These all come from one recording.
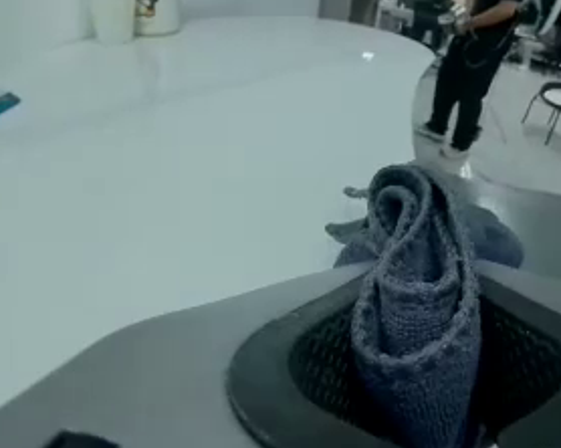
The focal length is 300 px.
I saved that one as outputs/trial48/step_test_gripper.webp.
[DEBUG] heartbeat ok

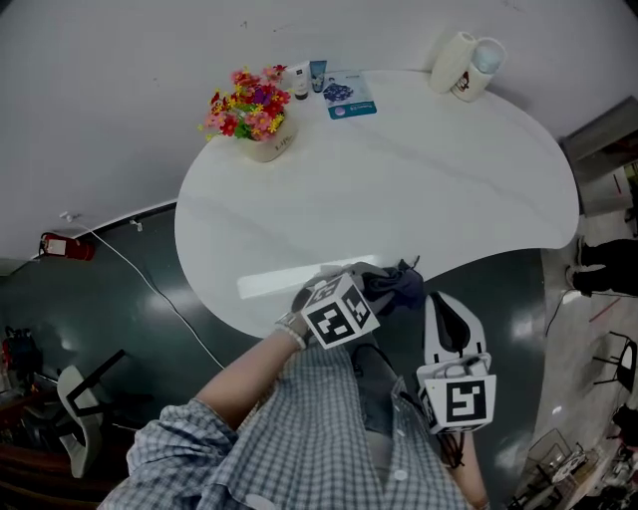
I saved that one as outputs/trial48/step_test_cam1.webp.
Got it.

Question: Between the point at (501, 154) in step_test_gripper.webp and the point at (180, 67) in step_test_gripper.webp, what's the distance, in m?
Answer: 2.332 meters.

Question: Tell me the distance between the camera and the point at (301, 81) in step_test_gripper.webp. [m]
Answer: 0.359 meters.

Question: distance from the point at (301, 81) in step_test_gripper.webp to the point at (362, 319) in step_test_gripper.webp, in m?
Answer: 0.340 meters.

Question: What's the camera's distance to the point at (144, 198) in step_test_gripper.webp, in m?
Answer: 0.217 meters.

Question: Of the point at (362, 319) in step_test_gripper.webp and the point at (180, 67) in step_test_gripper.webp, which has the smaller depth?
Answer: The point at (362, 319) in step_test_gripper.webp.

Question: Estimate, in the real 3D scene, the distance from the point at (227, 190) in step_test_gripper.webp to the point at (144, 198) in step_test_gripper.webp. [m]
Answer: 0.055 meters.

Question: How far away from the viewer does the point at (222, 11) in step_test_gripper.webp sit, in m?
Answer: 0.688 meters.

